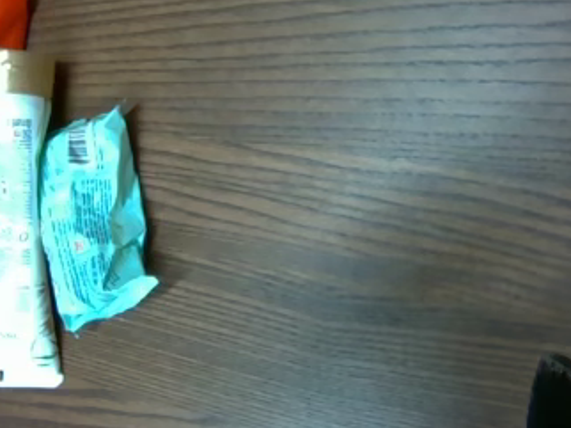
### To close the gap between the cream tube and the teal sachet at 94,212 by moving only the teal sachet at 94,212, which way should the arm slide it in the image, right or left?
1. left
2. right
1

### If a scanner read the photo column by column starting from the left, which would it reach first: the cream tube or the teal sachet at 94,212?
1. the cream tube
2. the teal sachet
1

